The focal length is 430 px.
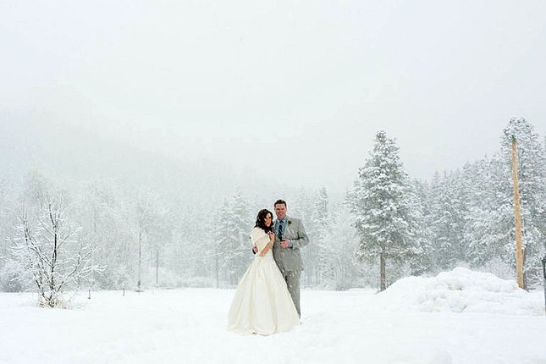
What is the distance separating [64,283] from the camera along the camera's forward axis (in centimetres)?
1186

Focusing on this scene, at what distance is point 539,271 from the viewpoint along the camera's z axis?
31922 millimetres

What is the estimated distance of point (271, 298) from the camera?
8555 mm

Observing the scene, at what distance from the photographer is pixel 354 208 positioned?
48.7m

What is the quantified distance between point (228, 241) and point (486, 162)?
31353 millimetres

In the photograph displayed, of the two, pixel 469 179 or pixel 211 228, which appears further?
pixel 211 228

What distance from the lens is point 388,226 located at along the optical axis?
3078cm

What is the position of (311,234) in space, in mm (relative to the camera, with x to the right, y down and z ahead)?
(5803, 7884, 63500)

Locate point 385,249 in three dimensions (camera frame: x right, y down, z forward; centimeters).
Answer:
(826, 494, 3125)

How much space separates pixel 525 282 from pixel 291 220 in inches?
1067

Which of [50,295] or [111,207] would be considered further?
[111,207]

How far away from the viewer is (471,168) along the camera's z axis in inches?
2522

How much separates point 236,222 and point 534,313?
46.2 metres

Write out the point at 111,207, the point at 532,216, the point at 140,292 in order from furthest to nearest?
the point at 111,207 → the point at 140,292 → the point at 532,216

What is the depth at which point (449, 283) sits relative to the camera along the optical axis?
13.0m

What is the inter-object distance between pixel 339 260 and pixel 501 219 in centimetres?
1991

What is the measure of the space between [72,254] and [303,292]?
21370 mm

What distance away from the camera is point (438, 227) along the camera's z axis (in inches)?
1941

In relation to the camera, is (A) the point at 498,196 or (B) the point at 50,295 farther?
(A) the point at 498,196

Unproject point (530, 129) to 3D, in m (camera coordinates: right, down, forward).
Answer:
(18.81, -3.80, 31.14)

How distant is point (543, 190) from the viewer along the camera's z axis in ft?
102

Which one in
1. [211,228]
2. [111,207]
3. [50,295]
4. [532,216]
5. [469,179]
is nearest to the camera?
[50,295]

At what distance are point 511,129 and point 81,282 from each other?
36.7 m
